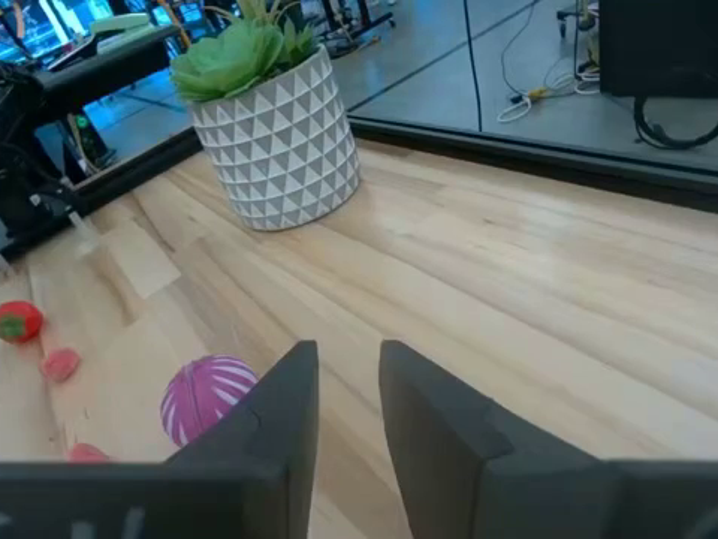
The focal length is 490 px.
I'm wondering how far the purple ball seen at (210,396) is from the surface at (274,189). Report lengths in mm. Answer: Approx. 210 millimetres.
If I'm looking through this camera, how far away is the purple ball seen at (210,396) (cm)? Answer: Approx. 24.4 centimetres.
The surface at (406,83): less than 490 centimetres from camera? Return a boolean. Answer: True
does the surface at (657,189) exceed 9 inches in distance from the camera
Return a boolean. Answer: True
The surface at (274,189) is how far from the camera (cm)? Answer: Approx. 40.6 centimetres.
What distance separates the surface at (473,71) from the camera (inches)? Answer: Approx. 120.2 inches.
